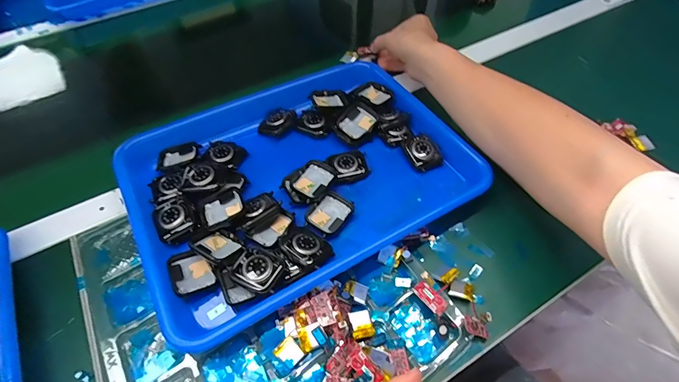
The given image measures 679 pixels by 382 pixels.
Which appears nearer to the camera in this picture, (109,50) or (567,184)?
(567,184)

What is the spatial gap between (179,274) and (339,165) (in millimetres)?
183

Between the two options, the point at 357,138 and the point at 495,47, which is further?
the point at 495,47

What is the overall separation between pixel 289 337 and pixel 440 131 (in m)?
0.260

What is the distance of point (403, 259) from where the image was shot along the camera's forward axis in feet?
1.095

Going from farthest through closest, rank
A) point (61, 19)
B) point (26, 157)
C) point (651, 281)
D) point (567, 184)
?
1. point (26, 157)
2. point (61, 19)
3. point (567, 184)
4. point (651, 281)

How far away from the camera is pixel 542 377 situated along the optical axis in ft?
2.175

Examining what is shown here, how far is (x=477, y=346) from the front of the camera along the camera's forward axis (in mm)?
303

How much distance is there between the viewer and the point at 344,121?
0.418m

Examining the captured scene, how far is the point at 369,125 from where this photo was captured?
0.414 meters

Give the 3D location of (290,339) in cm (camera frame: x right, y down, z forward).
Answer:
(-4.0, 12.1, 29.6)

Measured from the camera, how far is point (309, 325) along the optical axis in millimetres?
293

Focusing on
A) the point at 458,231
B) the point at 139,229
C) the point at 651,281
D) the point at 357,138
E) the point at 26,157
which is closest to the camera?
the point at 651,281

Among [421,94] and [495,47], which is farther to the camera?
[495,47]

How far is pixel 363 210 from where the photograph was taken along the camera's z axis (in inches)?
14.24

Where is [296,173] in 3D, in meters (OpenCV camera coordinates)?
(-0.044, -0.018, 0.370)

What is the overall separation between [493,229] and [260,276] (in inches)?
9.85

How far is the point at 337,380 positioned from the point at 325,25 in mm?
2031

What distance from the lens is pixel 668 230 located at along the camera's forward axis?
0.222m

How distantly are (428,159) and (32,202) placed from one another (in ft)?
1.841

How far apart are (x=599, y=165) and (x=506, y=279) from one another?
0.160 meters

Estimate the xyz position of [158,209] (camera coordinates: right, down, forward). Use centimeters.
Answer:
(-17.3, 1.8, 34.7)

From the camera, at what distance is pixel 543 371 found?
2.172 feet
